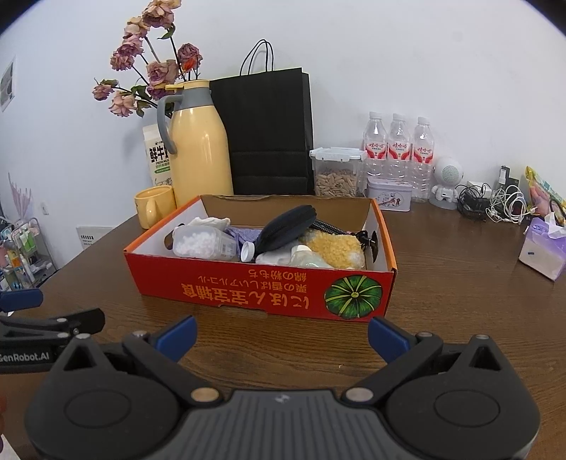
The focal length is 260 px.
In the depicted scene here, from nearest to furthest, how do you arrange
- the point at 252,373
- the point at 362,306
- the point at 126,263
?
the point at 252,373 < the point at 362,306 < the point at 126,263

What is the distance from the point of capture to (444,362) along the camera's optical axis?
0.075 metres

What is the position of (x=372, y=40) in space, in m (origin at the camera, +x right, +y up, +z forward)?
(0.226, 0.550, 0.475)

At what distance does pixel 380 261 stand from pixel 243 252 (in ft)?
0.620

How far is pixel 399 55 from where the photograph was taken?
0.479 metres

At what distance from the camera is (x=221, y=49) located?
0.565 meters

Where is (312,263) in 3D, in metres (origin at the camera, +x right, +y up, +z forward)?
(0.030, -0.009, 0.279)

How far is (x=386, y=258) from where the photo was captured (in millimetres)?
267

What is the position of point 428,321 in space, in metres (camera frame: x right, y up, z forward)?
(0.168, -0.076, 0.266)

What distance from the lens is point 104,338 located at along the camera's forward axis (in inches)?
10.18

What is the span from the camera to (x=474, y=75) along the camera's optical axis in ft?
1.428

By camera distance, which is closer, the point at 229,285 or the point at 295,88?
the point at 229,285

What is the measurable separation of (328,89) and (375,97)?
125mm

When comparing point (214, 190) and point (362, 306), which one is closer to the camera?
point (362, 306)

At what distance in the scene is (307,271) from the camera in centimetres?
25.1

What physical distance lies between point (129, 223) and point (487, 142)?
998 millimetres

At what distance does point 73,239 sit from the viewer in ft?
3.730

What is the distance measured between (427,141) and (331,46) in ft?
1.140

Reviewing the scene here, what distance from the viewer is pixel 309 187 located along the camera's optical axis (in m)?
0.620

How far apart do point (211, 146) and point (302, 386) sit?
481mm

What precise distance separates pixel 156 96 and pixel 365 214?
1.806 ft

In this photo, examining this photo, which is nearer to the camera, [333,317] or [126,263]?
[333,317]

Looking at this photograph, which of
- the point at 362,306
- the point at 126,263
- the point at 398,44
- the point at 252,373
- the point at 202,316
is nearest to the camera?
the point at 252,373
